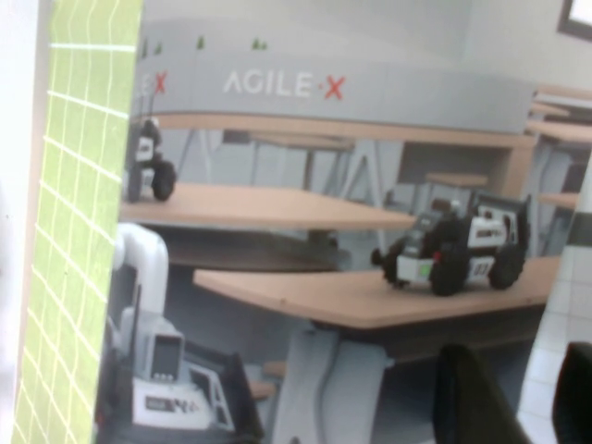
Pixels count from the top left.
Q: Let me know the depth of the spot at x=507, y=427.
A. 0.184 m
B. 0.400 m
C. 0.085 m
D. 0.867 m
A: C
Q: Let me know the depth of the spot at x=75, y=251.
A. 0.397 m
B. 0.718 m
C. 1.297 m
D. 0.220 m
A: A
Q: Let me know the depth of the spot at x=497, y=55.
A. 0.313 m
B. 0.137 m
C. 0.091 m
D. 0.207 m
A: B
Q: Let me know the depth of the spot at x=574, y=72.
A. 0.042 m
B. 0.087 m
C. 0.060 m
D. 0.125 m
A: D
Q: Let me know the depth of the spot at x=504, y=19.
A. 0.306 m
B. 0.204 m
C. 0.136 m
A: C
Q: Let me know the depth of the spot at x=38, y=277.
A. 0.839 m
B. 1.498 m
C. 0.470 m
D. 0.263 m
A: C
